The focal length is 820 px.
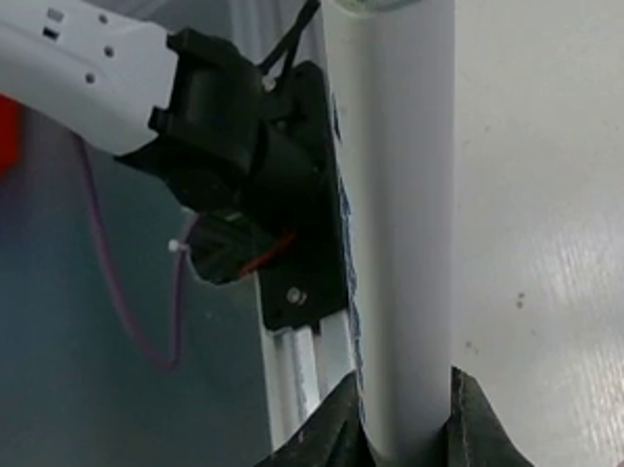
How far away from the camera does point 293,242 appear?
57.2cm

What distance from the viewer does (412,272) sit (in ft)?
0.293

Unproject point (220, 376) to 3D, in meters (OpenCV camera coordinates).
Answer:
(-0.063, 0.101, 0.589)

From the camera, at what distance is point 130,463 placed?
618mm

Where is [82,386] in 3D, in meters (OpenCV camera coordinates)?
(-0.181, 0.123, 0.681)

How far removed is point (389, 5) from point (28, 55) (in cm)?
38.6

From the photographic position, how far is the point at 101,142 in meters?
0.475

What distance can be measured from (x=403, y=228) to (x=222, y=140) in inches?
15.94

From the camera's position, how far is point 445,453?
11.7cm

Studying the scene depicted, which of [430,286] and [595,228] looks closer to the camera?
[430,286]

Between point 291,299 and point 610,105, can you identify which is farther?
point 291,299

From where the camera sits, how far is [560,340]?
1.436ft

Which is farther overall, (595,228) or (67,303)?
(67,303)

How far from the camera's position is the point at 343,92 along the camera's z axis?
7.8cm

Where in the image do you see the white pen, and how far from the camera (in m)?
[399,211], 0.084 m

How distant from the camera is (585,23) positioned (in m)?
0.497

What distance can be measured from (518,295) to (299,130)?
0.214 meters

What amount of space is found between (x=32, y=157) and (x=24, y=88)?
41.7cm
